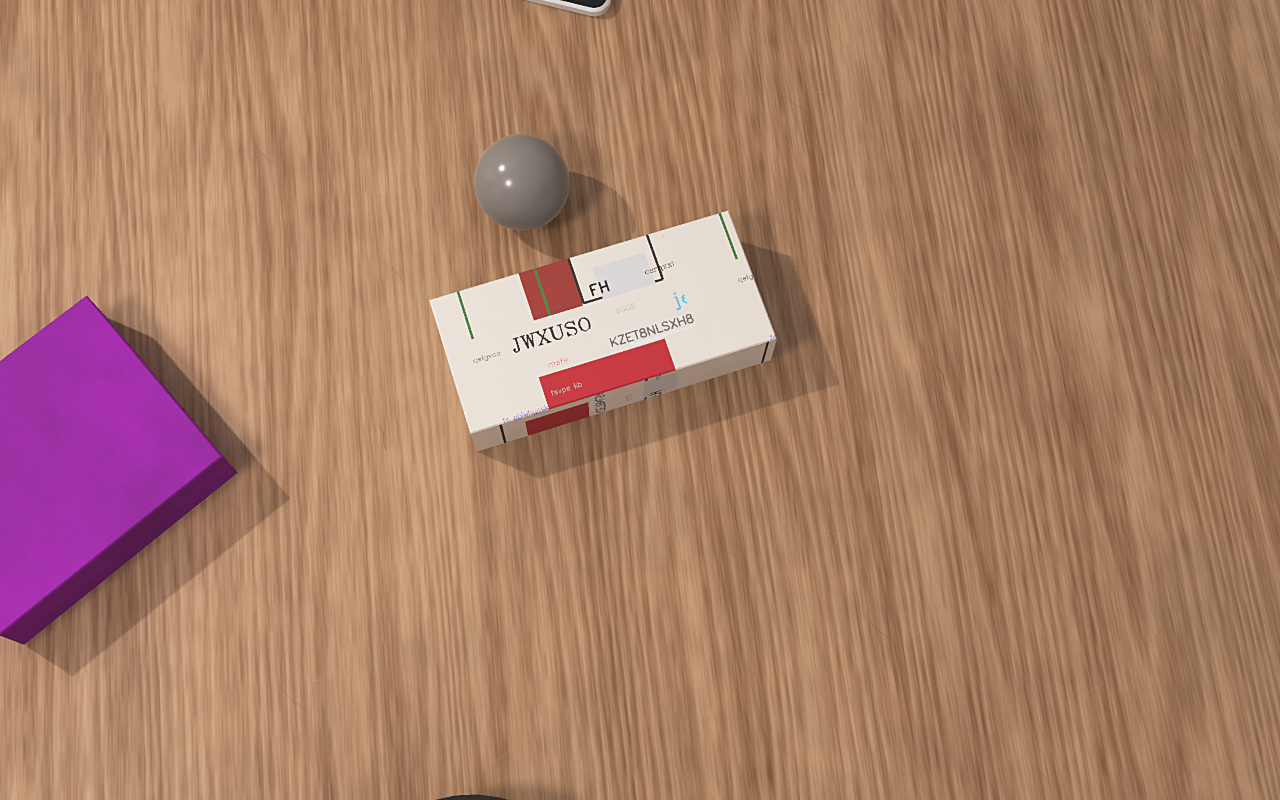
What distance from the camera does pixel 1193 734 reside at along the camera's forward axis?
847 mm

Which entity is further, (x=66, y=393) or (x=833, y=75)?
(x=833, y=75)

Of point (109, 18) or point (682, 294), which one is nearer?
point (682, 294)

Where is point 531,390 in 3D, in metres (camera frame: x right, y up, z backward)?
(-0.061, 0.005, -0.860)

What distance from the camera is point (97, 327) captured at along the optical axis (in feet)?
2.85

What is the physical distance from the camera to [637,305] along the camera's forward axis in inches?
34.46

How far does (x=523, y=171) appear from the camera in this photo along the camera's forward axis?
88.1 cm

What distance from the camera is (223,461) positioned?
2.807ft

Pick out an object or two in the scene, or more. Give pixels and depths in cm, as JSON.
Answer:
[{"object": "ball", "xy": [521, 182], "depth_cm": 88.1}]

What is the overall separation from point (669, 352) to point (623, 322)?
3.2 centimetres

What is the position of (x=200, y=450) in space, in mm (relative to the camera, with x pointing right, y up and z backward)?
(-243, -28, -849)

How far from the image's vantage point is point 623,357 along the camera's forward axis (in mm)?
866

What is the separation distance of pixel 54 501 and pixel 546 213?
0.32 metres

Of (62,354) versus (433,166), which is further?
(433,166)

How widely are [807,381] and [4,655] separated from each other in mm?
479

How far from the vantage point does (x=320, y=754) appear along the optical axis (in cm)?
83.8

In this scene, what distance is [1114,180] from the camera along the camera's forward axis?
3.101ft

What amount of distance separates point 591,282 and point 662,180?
10.1 cm
